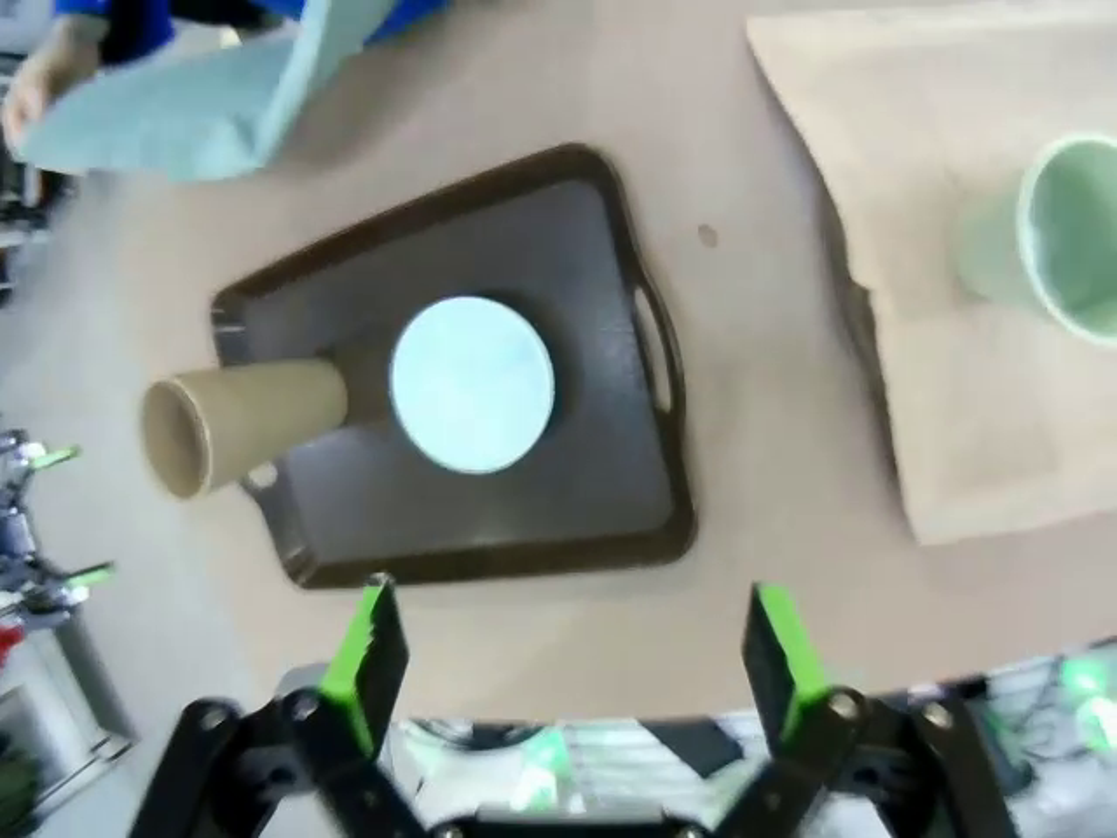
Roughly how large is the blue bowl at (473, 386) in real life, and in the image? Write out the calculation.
True span ~ 11.7 cm
Edges: (472, 297), (472, 473)
Span in the image = 473 - 297 = 176 px
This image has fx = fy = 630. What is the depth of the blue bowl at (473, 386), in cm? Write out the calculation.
Distance from the camera = focal length * true span / span in the image = 630 * 11.7 / 176 = 41.9 cm
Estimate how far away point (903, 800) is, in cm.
9.5
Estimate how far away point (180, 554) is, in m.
2.031
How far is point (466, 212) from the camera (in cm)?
43.8
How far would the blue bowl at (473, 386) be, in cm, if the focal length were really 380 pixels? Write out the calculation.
Distance from the camera = focal length * true span / span in the image = 380 * 11.7 / 176 = 25.3 cm
